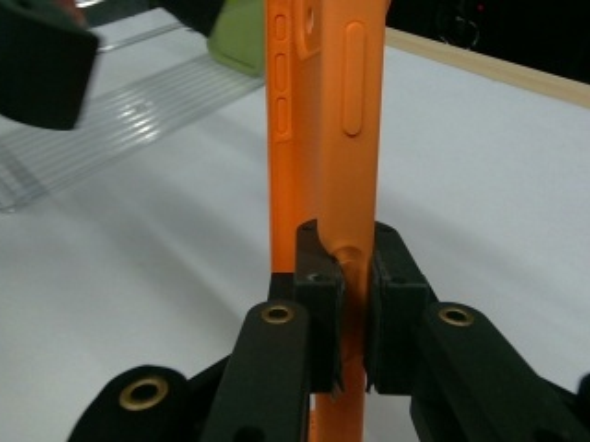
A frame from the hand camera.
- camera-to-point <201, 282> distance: 8.3 inches
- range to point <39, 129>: 12.6 inches
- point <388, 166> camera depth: 10.8 inches
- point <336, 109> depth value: 2.8 inches
